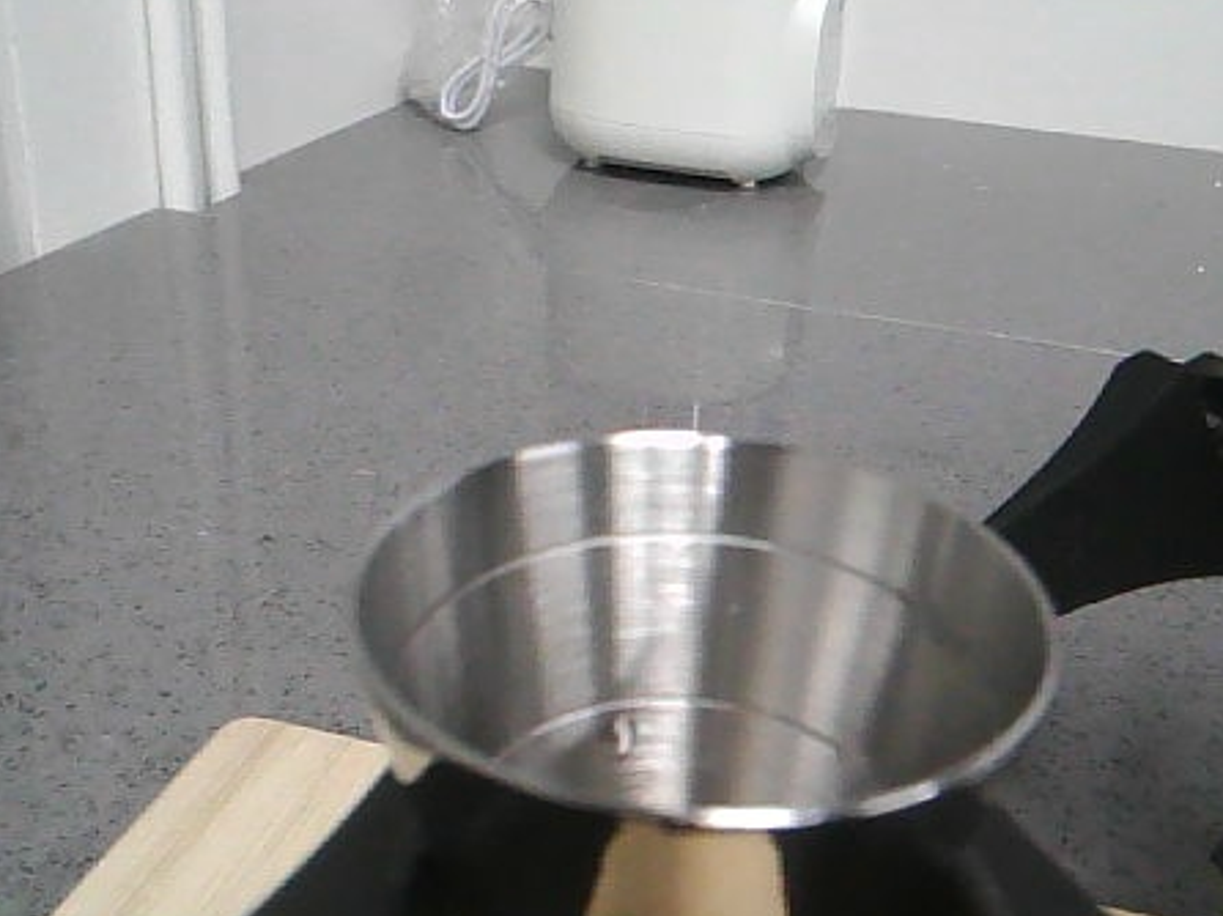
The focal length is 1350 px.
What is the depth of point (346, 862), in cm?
8.8
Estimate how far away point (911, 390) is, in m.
0.68
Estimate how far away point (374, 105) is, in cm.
108.9
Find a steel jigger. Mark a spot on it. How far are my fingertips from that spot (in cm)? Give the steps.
Where the fingertips would meet: at (677, 822), depth ≈ 11.6 cm
Steel jigger: at (684, 656), depth ≈ 11.8 cm
Forward = object depth − fingertip depth = 11.8 − 11.6 = 0.2 cm
Right of the fingertips ≈ 0.1 cm
Down from the fingertips ≈ -1.4 cm
Straight-line distance = √(forward² + right² + down²) = √(0.2² + 0.1² + (-1.4)²) = 1.4 cm
